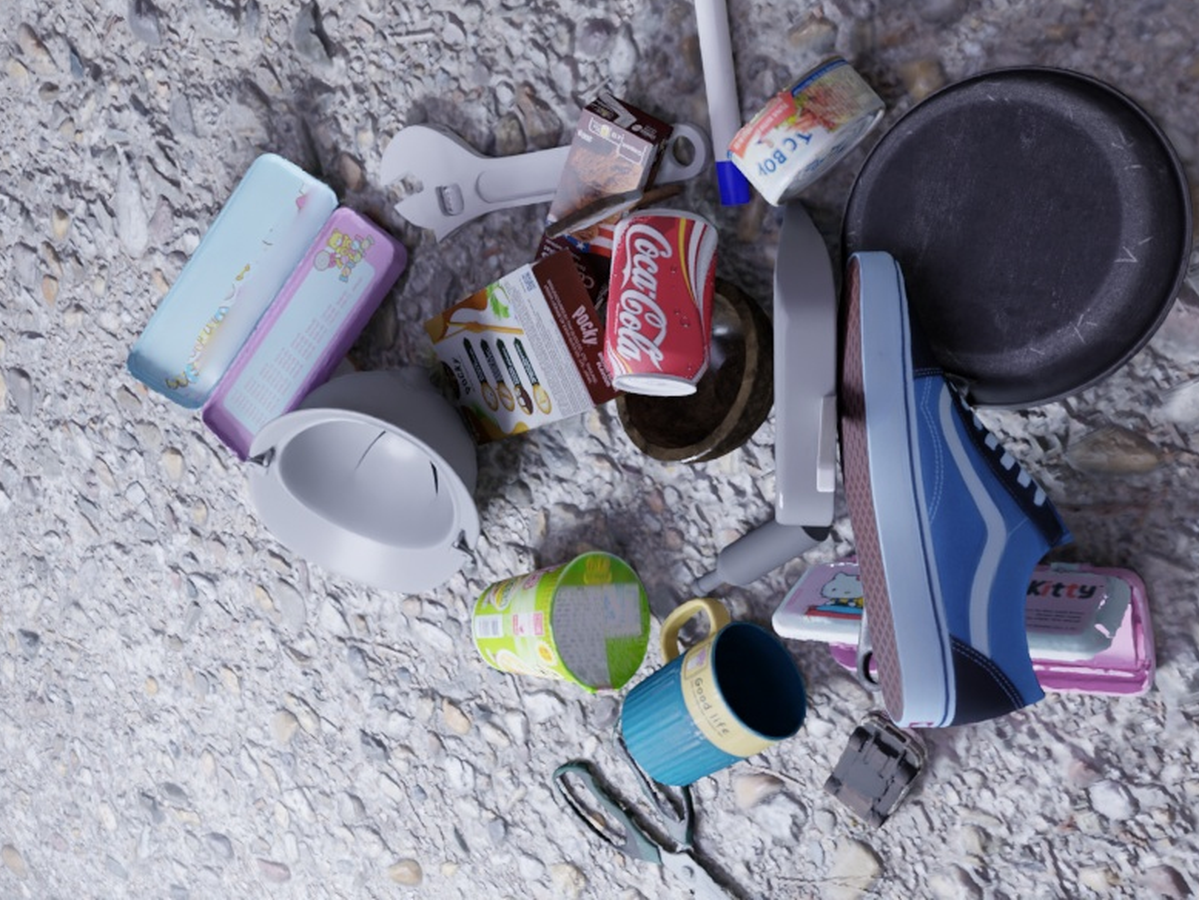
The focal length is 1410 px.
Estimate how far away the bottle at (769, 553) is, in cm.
94.7
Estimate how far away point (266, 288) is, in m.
1.077
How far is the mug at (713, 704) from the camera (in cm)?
98.0
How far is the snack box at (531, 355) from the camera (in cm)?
97.9
